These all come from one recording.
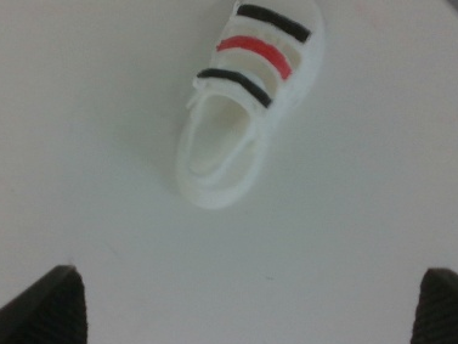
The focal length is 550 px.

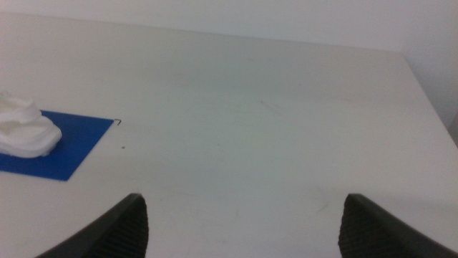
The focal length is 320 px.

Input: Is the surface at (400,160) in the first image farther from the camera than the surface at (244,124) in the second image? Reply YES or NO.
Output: NO
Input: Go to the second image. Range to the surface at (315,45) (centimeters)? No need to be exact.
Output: approximately 61 cm
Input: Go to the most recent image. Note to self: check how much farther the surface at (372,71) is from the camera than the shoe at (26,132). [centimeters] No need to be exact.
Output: approximately 21 cm
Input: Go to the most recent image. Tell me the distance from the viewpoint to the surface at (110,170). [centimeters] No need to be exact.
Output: approximately 32 cm
